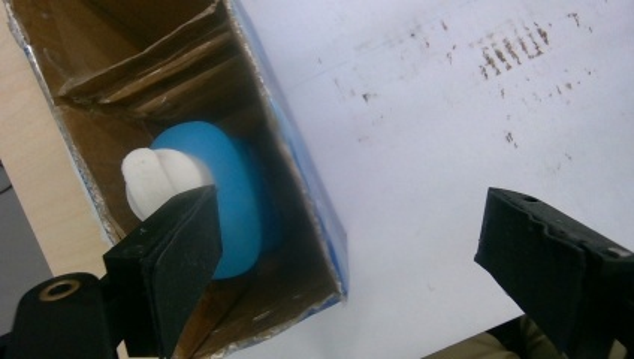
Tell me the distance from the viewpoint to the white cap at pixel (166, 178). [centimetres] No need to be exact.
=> 12
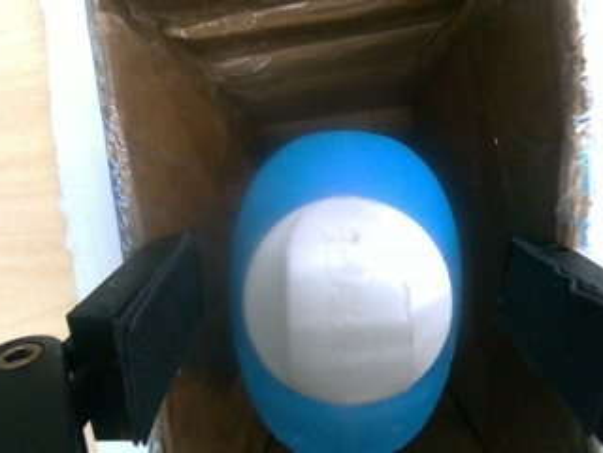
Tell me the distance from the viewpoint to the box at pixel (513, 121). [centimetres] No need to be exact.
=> 11
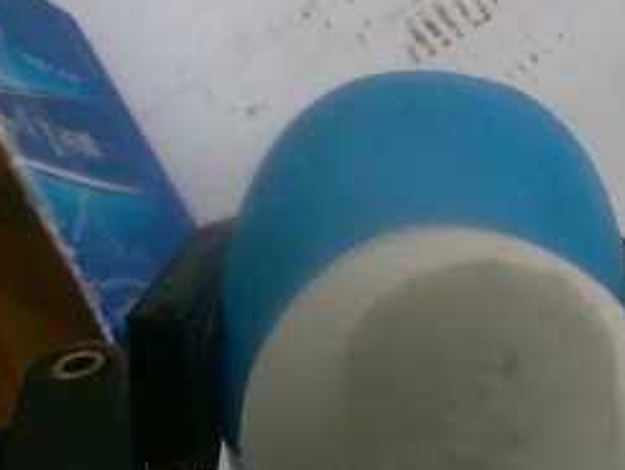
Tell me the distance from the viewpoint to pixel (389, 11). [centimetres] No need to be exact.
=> 37
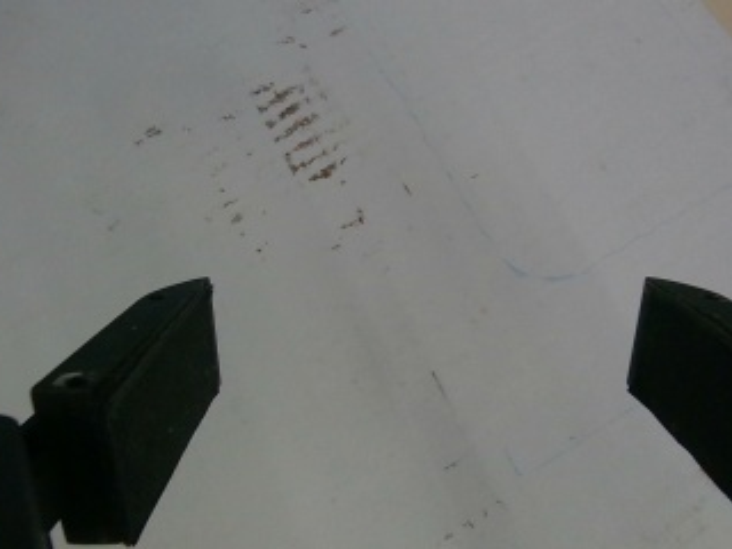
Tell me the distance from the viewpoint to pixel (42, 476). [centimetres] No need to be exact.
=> 6
